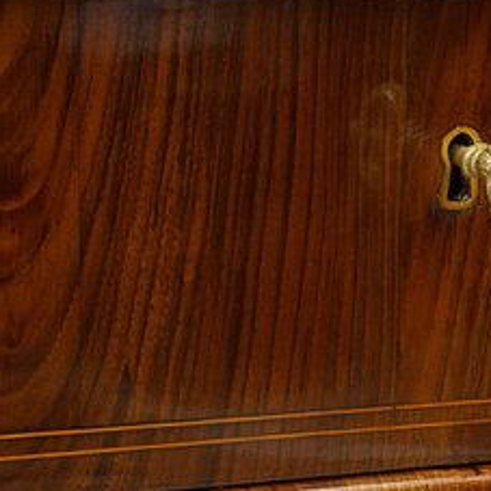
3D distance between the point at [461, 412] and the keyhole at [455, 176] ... 73 mm
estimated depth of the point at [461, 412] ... 712 mm
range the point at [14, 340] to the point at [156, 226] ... 52 mm
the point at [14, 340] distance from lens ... 664 mm
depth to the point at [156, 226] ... 670 mm
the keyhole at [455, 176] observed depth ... 696 mm
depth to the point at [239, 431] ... 689 mm
